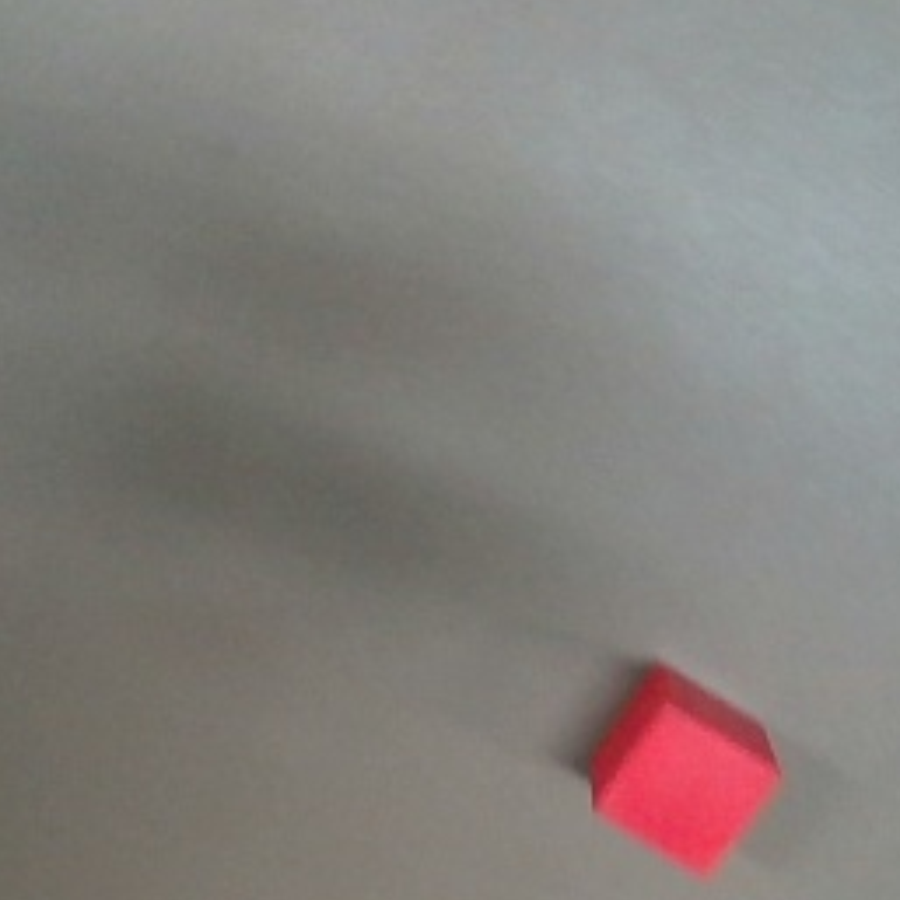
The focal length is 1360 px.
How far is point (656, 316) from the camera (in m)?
0.350
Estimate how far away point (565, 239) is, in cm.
34.8
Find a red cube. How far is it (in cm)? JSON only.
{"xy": [688, 775], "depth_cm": 34.6}
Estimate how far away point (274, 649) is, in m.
0.383
